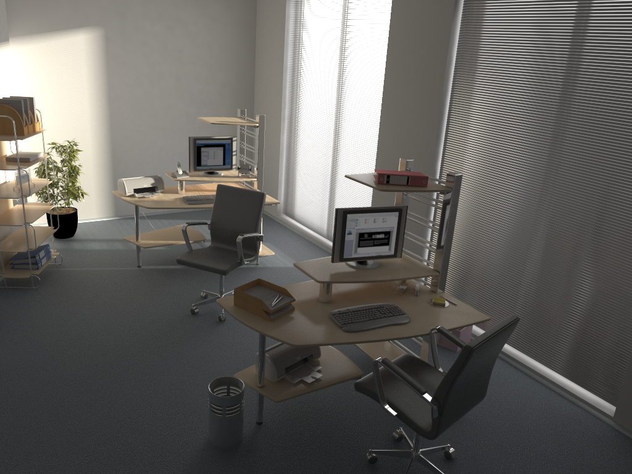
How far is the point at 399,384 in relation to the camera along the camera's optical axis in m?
3.03

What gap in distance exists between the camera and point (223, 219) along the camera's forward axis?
489 centimetres

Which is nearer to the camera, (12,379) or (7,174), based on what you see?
(12,379)

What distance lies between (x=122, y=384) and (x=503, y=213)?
123 inches

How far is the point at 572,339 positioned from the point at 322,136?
360cm

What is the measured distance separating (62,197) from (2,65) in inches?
76.5

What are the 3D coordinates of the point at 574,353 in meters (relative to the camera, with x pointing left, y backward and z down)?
(-1.87, -3.96, 0.85)

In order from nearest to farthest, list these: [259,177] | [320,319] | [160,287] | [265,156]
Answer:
1. [320,319]
2. [160,287]
3. [259,177]
4. [265,156]

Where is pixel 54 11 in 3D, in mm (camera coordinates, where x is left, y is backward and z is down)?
(2893, -6043, -2491)

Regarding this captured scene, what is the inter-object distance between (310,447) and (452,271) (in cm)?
225

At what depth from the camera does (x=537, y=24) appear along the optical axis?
12.7 ft

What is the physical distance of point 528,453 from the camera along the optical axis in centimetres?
338

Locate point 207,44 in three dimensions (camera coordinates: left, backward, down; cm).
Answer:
(140, -705, -247)

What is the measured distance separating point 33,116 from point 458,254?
405 cm

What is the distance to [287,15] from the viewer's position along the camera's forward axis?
665 cm

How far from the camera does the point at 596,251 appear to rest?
146 inches

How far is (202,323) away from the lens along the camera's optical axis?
4.65 metres

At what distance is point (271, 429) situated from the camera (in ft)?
11.2

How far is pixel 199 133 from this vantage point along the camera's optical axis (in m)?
7.36

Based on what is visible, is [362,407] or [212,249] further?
[212,249]

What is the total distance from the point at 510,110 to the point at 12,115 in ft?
13.5

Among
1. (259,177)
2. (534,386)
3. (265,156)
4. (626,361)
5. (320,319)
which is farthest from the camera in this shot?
(265,156)

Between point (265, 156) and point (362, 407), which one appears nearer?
point (362, 407)
